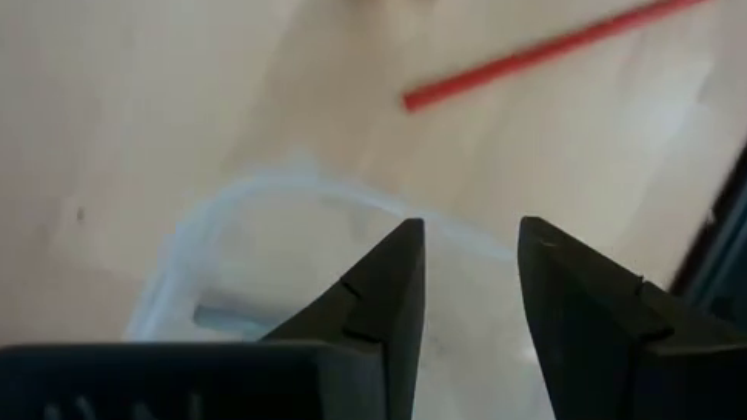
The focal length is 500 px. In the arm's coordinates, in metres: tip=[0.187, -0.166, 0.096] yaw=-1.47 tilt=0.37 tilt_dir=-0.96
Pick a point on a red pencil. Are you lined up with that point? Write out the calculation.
Red pencil: pixel (562, 43)
Going straight down, the gripper lands at: (365, 164)
Error right in the image ≈ 0.087 m
Error up in the image ≈ 0.049 m
Image right, in the arm's axes = (cos(yaw), sin(yaw)) = (cos(-1.47), sin(-1.47)) = (0.101, -0.995)
Image up, in the arm's axes = (-sin(yaw), cos(yaw)) = (0.995, 0.101)
Move = error right × image right + error up × image up = 0.087 × (0.101, -0.995) + 0.049 × (0.995, 0.101) = (0.058, -0.082) m
New position = tip + move = (0.187, -0.166) + (0.058, -0.082) = (0.245, -0.248) m
Length of the move = √(0.058² + (-0.082)²) = 0.100 m
Lined up (within 0.02 m)? 0.100 ≥ 0.02, so no
